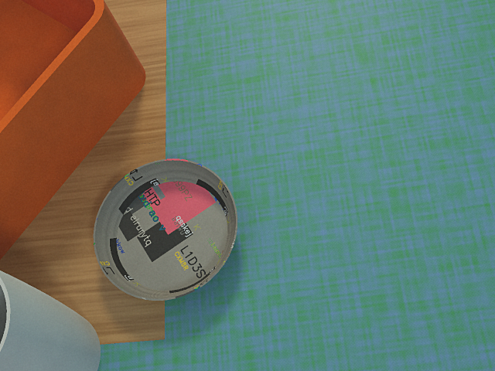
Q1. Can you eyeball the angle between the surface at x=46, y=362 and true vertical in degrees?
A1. approx. 1°

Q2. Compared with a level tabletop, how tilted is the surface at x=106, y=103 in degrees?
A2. approx. 90°

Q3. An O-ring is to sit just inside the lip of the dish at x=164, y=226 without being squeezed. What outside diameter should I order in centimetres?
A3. approx. 8.5 centimetres

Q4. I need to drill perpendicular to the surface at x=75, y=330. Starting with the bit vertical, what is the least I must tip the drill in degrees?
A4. approx. 87°

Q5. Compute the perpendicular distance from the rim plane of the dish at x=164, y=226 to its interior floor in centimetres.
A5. approx. 1.4 centimetres

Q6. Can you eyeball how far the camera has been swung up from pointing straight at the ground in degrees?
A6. approx. 25°

